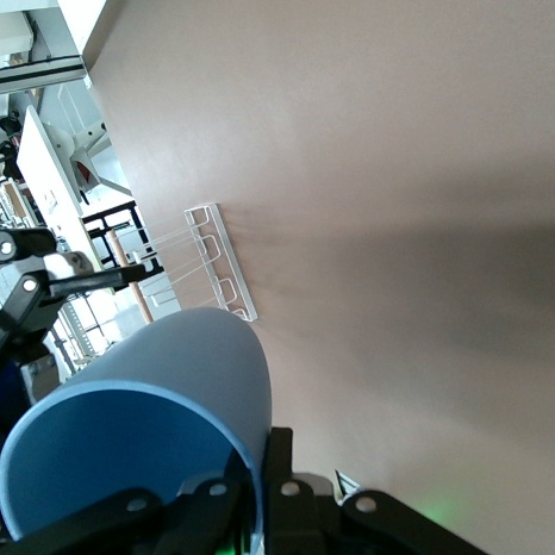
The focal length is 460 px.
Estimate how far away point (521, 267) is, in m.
0.376
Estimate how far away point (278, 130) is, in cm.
56.2
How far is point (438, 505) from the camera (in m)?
0.630
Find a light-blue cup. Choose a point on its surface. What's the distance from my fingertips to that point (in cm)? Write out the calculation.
Where the fingertips would meet: at (268, 455), depth ≈ 16.4 cm
Light-blue cup: at (154, 417), depth ≈ 19.5 cm
Forward = object depth - fingertip depth = 19.5 - 16.4 = 3.1 cm
Right of the fingertips ≈ -5.0 cm
Down from the fingertips ≈ -0.5 cm
Straight-line distance = √(forward² + right² + down²) = √(3.1² + (-5.0)² + (-0.5)²) = 5.9 cm
